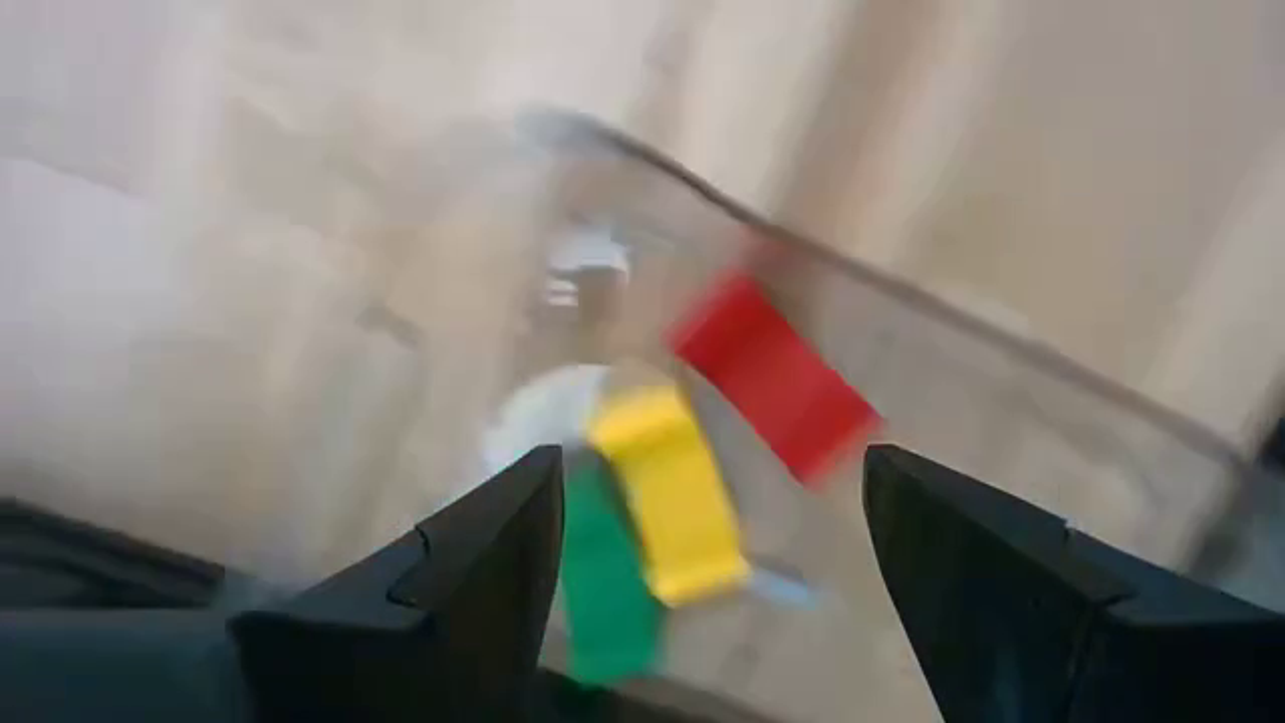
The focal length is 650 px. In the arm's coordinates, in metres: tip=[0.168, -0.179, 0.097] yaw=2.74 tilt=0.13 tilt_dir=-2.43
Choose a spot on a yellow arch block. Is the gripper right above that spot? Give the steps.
Yellow arch block: pixel (645, 432)
Going straight down, the gripper lands at: (660, 351)
Offset right in the image ≈ -0.006 m
Offset up in the image ≈ -0.019 m
Image right, in the arm's axes = (cos(yaw), sin(yaw)) = (cos(2.74), sin(2.74)) = (-0.920, 0.391)
Image up, in the arm's axes = (-sin(yaw), cos(yaw)) = (-0.391, -0.920)
Move = offset right × image right + offset up × image up = -0.006 × (-0.920, 0.391) + (-0.019) × (-0.391, -0.920) = (0.013, 0.015) m
New position = tip + move = (0.168, -0.179) + (0.013, 0.015) = (0.181, -0.164) m
Length of the move = √(0.013² + 0.015²) = 0.01985 m
Lined up (within 0.02 m)? 0.01985 < 0.02, so yes
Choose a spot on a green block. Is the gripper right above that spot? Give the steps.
Green block: pixel (613, 609)
Going straight down, the gripper lands at: (660, 351)
Offset right in the image ≈ -0.017 m
Offset up in the image ≈ -0.082 m
Image right, in the arm's axes = (cos(yaw), sin(yaw)) = (cos(2.74), sin(2.74)) = (-0.920, 0.391)
Image up, in the arm's axes = (-sin(yaw), cos(yaw)) = (-0.391, -0.920)
Move = offset right × image right + offset up × image up = -0.017 × (-0.920, 0.391) + (-0.082) × (-0.391, -0.920) = (0.048, 0.069) m
New position = tip + move = (0.168, -0.179) + (0.048, 0.069) = (0.216, -0.110) m
Length of the move = √(0.048² + 0.069²) = 0.084 m
Lined up (within 0.02 m)? 0.084 ≥ 0.02, so no
